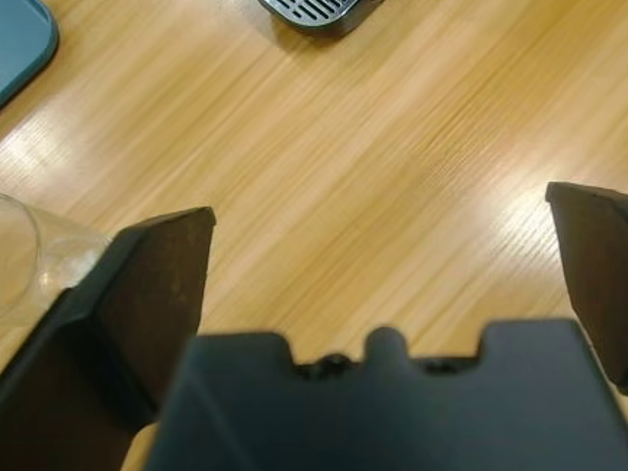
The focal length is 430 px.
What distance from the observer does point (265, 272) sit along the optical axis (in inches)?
11.95

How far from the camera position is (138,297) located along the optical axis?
92mm

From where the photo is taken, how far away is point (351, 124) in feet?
1.024

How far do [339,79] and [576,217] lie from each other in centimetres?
25.1

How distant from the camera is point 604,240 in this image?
0.087 metres

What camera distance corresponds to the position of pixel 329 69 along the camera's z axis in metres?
0.324

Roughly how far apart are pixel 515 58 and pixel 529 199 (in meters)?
0.107

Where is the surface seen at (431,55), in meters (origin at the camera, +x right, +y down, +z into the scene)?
(0.086, -0.133, 0.310)

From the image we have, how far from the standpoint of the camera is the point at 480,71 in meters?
0.300

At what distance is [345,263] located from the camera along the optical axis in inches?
11.56

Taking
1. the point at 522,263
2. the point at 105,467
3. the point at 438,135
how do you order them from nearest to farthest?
the point at 105,467, the point at 522,263, the point at 438,135

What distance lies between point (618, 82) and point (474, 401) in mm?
331

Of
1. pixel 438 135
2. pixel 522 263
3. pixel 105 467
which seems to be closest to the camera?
pixel 105 467

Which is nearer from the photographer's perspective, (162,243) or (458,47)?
(162,243)

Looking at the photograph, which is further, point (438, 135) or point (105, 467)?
point (438, 135)

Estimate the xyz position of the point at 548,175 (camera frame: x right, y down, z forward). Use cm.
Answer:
(16.1, -4.2, 27.7)

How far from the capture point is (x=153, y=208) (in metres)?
0.328

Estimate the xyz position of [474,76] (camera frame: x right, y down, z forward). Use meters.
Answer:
(0.116, -0.116, 0.301)

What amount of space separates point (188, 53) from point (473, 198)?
241mm

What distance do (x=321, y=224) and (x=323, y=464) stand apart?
10.24 inches

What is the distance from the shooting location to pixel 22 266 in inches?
13.19

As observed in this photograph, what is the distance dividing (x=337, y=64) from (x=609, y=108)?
7.80 inches

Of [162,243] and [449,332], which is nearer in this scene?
[162,243]
